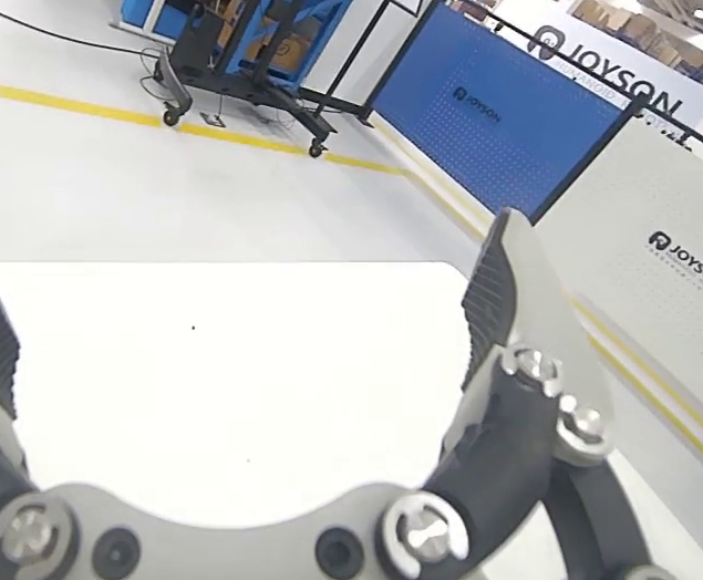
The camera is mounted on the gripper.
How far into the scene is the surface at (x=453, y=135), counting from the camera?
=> approximately 3.575 metres
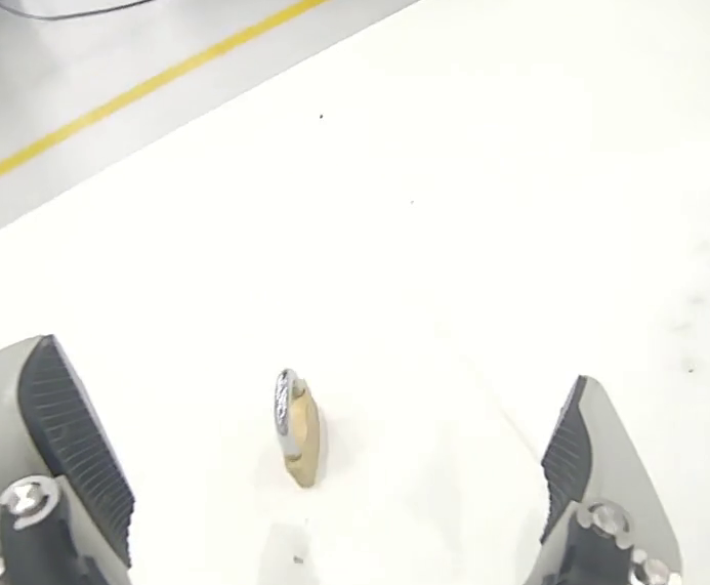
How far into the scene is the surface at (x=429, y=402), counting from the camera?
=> approximately 0.254 metres
